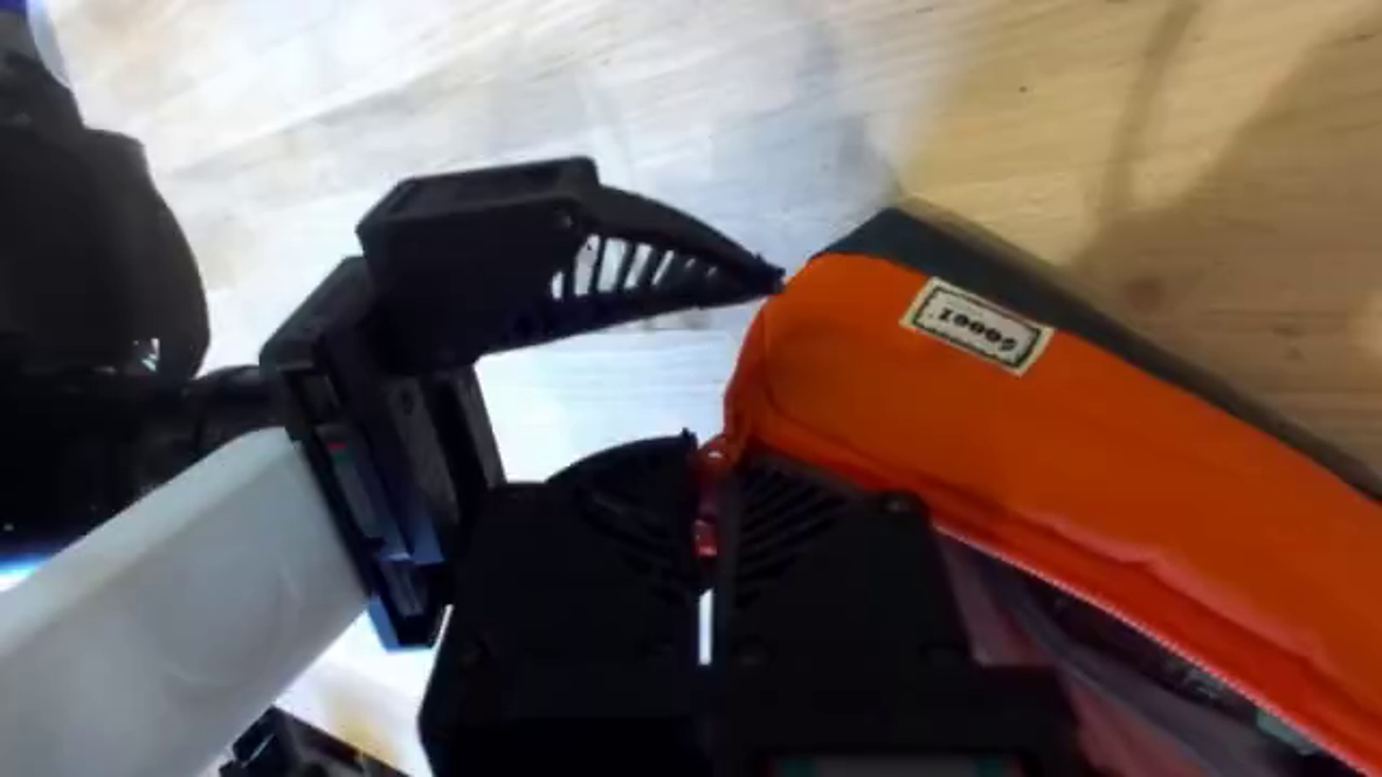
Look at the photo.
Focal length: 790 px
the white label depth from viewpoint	22.7 centimetres.
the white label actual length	3.8 centimetres.
